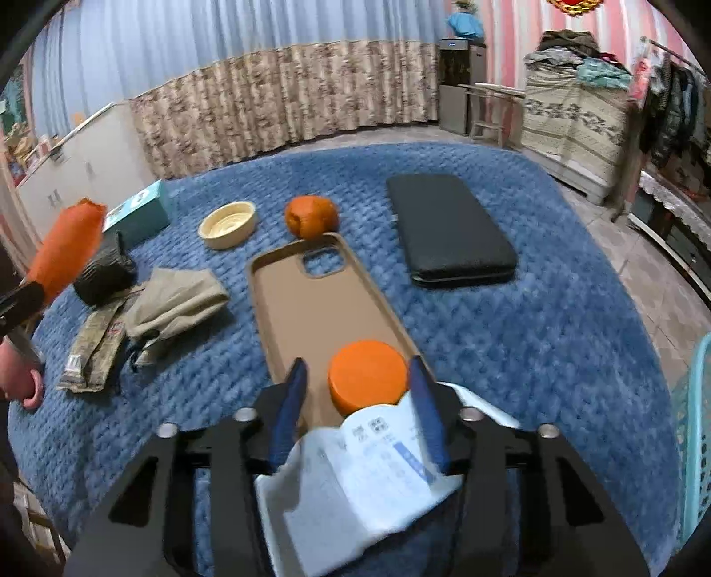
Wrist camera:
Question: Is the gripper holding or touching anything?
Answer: It doesn't clearly have a grip on anything, though its open fingers are right by a white packet and a round orange object.

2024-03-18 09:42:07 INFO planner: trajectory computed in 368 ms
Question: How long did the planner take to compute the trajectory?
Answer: 368 ms

Question: From where this photo was taken, how far away is the spot at (153, 360)?
Answer: 14.4 centimetres.

Question: Can you tell how far the spot at (408, 139) is from the camera?
Answer: 209.0 centimetres.

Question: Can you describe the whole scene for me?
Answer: A blue textured cloth covers the surface in front of the gripper, with a tan phone case, a black case, a white packet, a teal box and several other small items on it. Behind it is a room with a tiled floor, blue and floral curtains, and a pink striped wall. On the right there is a pile of folded clothes and more clothes hanging on a rack.

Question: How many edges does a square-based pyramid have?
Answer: A square-based pyramid has eight edges.

Question: Which is further off, the spot at (284, 333) or the spot at (492, 364)?
Answer: The spot at (284, 333).

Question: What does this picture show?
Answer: A black gripper reaches over a blue textured cloth scattered with small items, including a tan phone case, a black case and a round orange object.

Question: distance from camera to the point at (356, 484)?
Answer: 8.0 centimetres.

